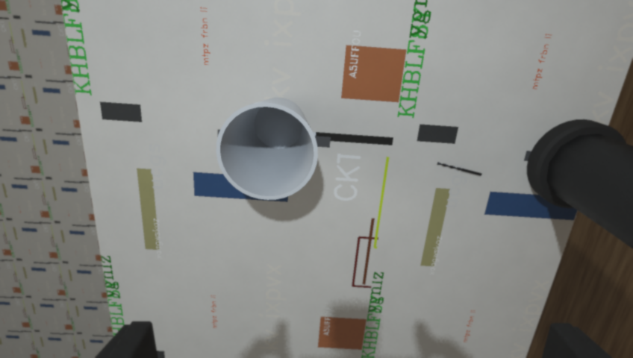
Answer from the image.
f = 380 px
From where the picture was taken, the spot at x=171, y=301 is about 455 millimetres away.
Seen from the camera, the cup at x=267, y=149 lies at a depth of 374 millimetres.
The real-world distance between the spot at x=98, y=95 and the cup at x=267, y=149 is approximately 171 millimetres.
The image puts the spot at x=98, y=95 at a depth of 367 millimetres.
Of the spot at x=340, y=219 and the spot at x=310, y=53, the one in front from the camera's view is the spot at x=310, y=53.
